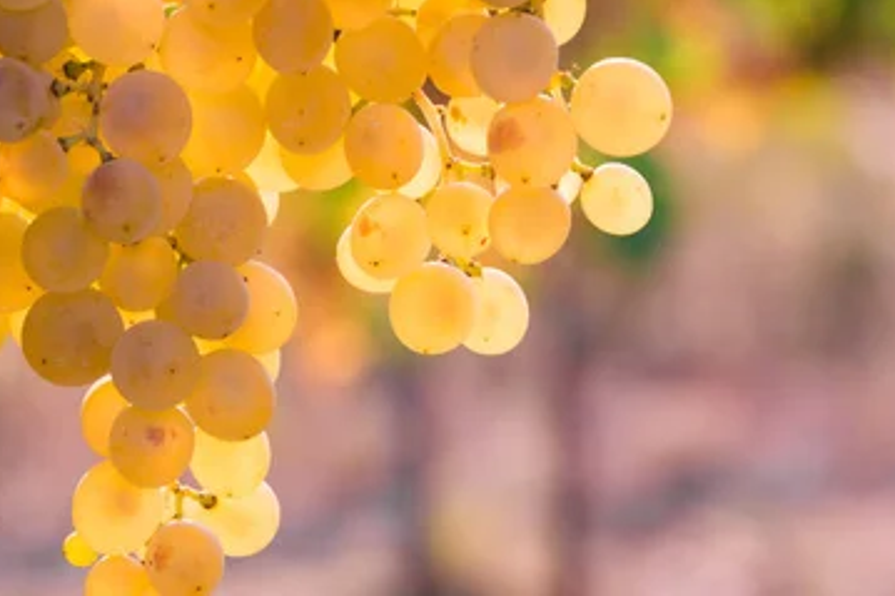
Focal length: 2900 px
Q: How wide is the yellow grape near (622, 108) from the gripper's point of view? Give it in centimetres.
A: My estimate is 1.5 cm.
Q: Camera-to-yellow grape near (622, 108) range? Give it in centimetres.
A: Close to 45.7 cm.
